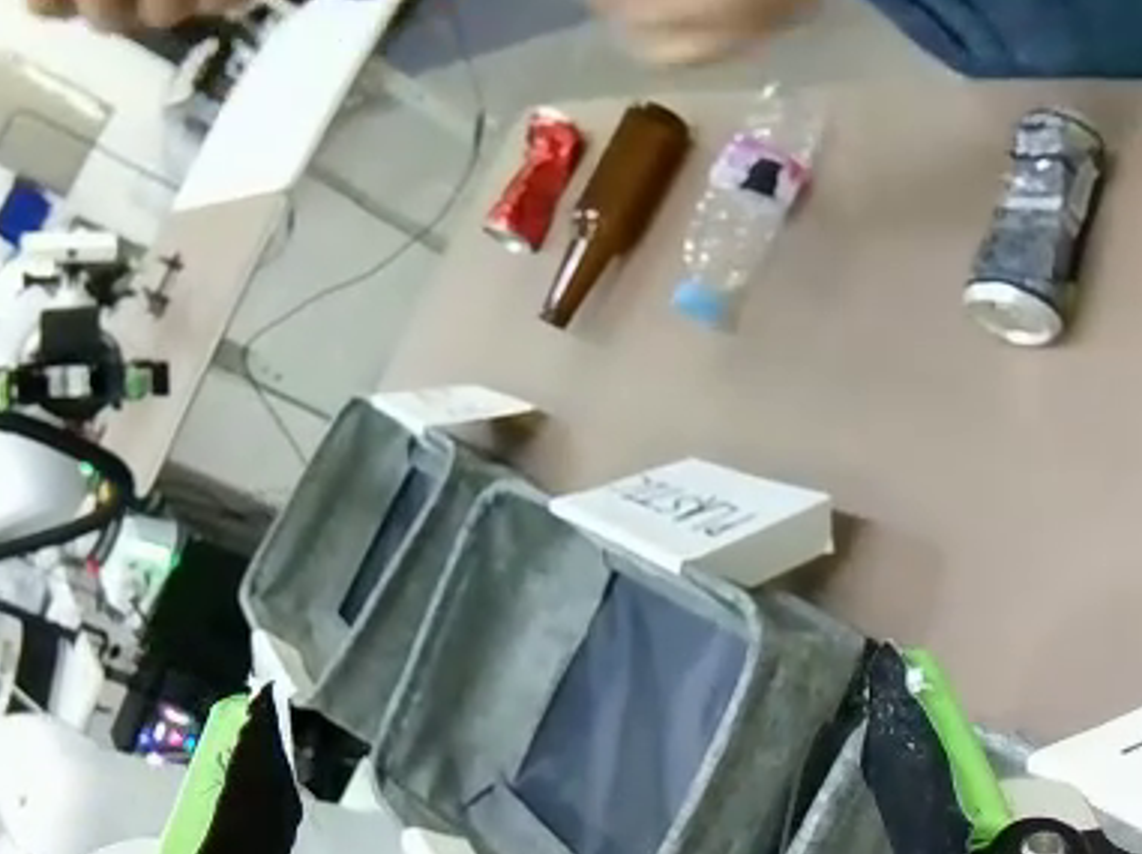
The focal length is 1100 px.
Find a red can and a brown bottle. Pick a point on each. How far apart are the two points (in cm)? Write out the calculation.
Red can: at (520, 220), depth ≈ 97.4 cm
Brown bottle: at (639, 160), depth ≈ 84.1 cm
Offset across the image ≈ 9.8 cm
Depth offset = 97.4 - 84.1 = 13.3 cm
Distance = √(offset across the image² + depth offset²) = √(9.8² + 13.3²) = 16.5 cm
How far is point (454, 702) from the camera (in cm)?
69.7
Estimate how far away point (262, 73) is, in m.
2.604
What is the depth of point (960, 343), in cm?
55.0
